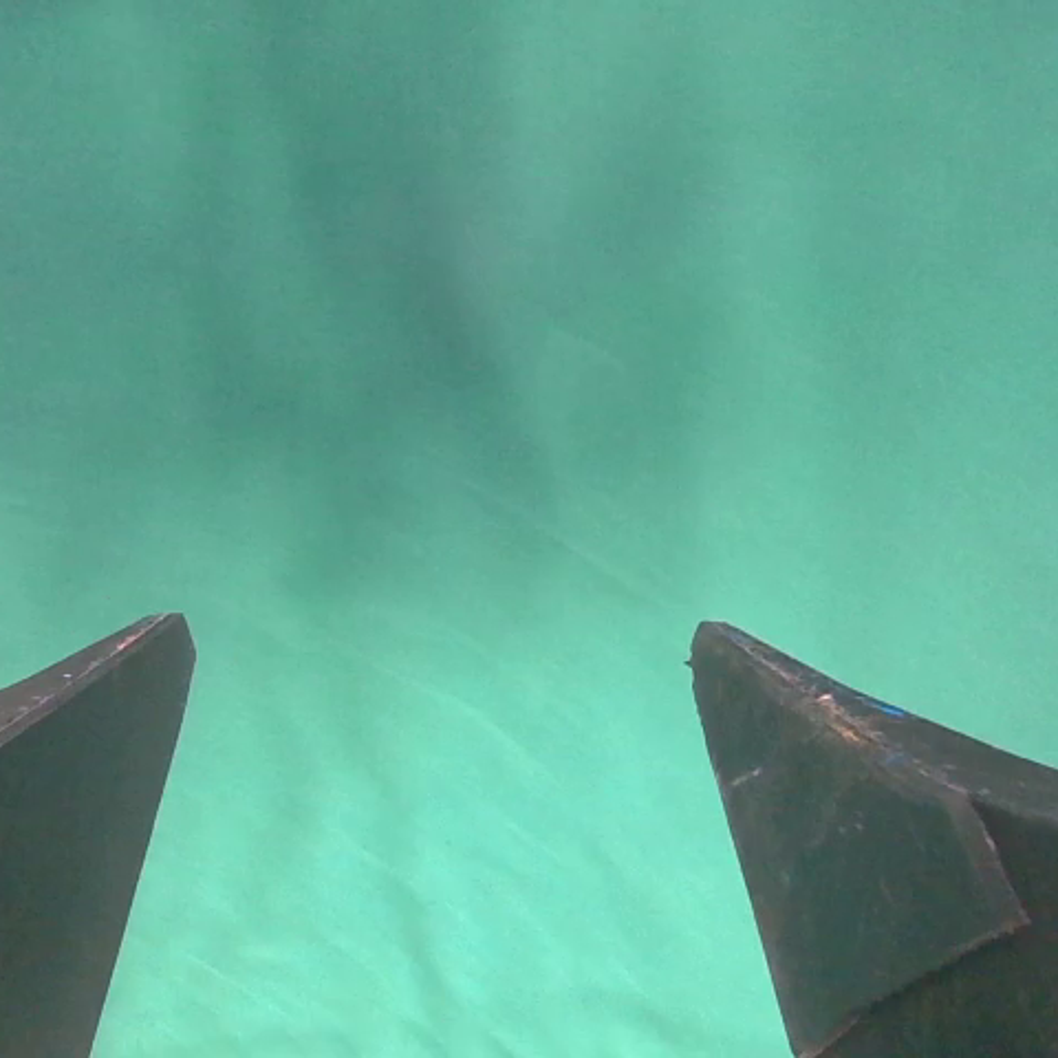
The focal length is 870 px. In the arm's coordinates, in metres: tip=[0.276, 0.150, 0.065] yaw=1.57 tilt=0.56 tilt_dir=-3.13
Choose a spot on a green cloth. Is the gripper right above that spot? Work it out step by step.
Green cloth: at (455, 351)
Going straight down, the gripper lands at: (442, 548)
Gap right in the image ≈ 0.003 m
Gap up in the image ≈ 0.044 m
Image right, in the arm's axes = (cos(yaw), sin(yaw)) = (cos(1.57), sin(1.57)) = (0.001, 1.000)
Image up, in the arm's axes = (-sin(yaw), cos(yaw)) = (-1.000, 0.001)
Move = gap right × image right + gap up × image up = 0.003 × (0.001, 1.000) + 0.044 × (-1.000, 0.001) = (-0.044, 0.003) m
New position = tip + move = (0.276, 0.150) + (-0.044, 0.003) = (0.232, 0.153) m
Length of the move = √((-0.044)² + 0.003²) = 0.044 m
Lined up (within 0.02 m)? 0.044 ≥ 0.02, so no
